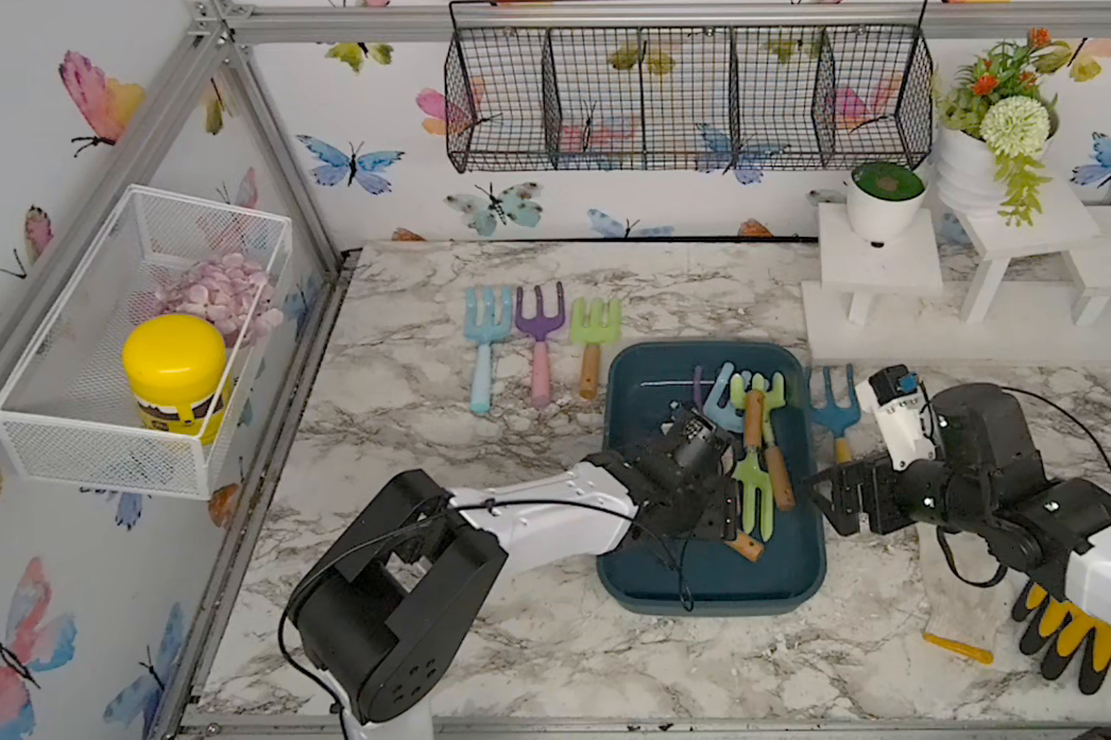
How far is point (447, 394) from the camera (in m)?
1.08
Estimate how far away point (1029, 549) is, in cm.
58.0
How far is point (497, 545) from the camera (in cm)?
51.0
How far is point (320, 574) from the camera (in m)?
0.50
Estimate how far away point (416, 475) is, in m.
0.53
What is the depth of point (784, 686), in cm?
84.4
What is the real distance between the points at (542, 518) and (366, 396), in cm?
60.4
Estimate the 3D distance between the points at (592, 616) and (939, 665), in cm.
37.8
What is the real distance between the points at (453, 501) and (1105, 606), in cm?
44.7
